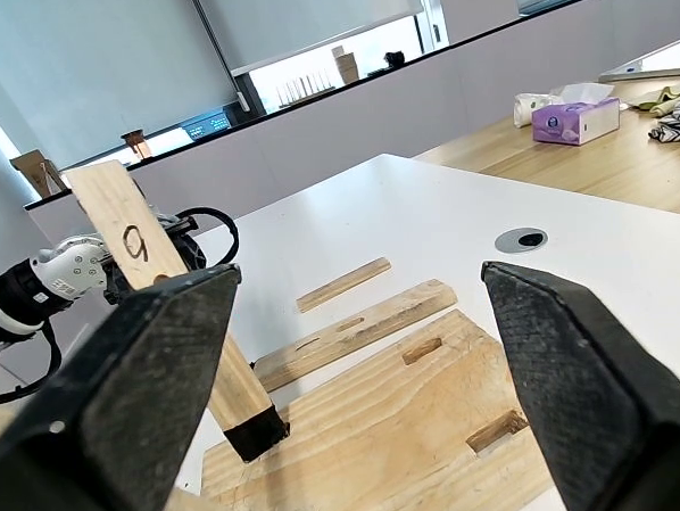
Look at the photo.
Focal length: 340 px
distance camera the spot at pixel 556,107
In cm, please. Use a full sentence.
The spot at pixel 556,107 has a depth from the camera of 64.3 cm.
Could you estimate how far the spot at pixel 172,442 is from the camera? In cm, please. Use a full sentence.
In camera coordinates, the spot at pixel 172,442 has a depth of 6.8 cm.
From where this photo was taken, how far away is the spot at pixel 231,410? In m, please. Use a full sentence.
The distance from the camera to the spot at pixel 231,410 is 0.229 m.
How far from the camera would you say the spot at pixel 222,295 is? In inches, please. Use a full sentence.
From where the picture was taken, the spot at pixel 222,295 is about 3.6 in away.
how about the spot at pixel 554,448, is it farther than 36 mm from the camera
Yes
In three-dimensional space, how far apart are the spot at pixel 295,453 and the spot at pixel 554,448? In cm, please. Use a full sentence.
The distance separating the spot at pixel 295,453 and the spot at pixel 554,448 is roughly 21.0 cm.
